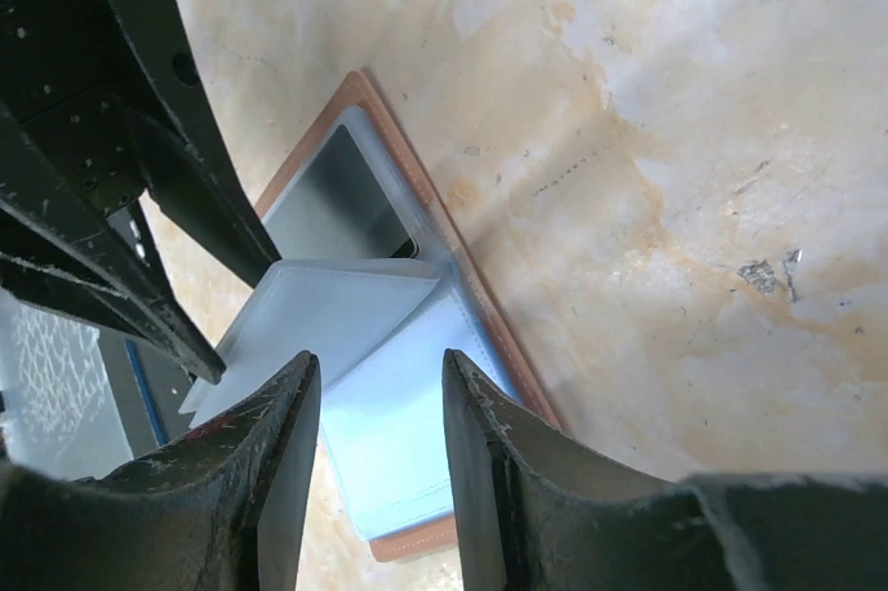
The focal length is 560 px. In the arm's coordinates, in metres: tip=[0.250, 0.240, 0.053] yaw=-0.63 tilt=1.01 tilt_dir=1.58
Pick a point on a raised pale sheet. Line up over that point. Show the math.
Raised pale sheet: pixel (332, 310)
Going straight down, the gripper lands at: (467, 339)
Error right in the image ≈ -0.028 m
Error up in the image ≈ 0.009 m
Image right, in the arm's axes = (cos(yaw), sin(yaw)) = (cos(-0.63), sin(-0.63)) = (0.808, -0.589)
Image up, in the arm's axes = (-sin(yaw), cos(yaw)) = (0.589, 0.808)
Move = error right · image right + error up · image up = -0.028 · (0.808, -0.589) + 0.009 · (0.589, 0.808) = (-0.017, 0.024) m
New position = tip + move = (0.250, 0.240) + (-0.017, 0.024) = (0.233, 0.264) m
Distance to move = √((-0.017)² + 0.024²) = 0.029 m
Lined up already (within 0.02 m)? 0.029 ≥ 0.02, so no
